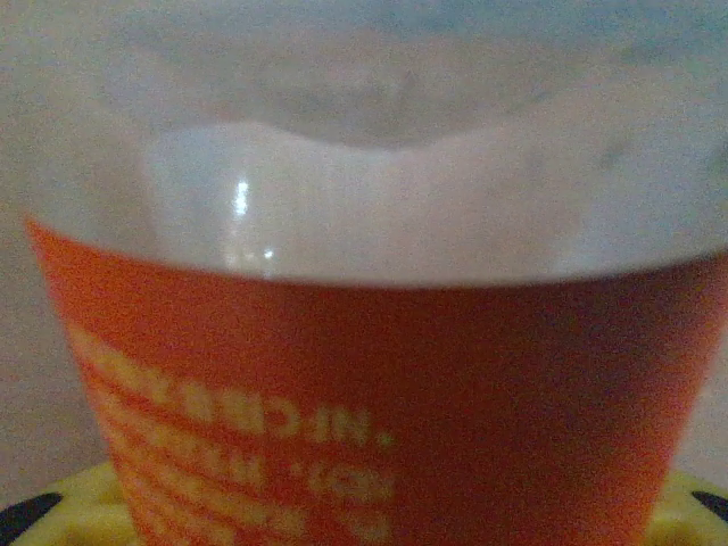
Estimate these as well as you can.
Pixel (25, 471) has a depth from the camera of 16 cm.
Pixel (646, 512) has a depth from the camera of 6 cm.
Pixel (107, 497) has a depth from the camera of 6 cm.
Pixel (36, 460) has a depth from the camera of 17 cm.
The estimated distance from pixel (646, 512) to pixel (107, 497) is 7 cm.
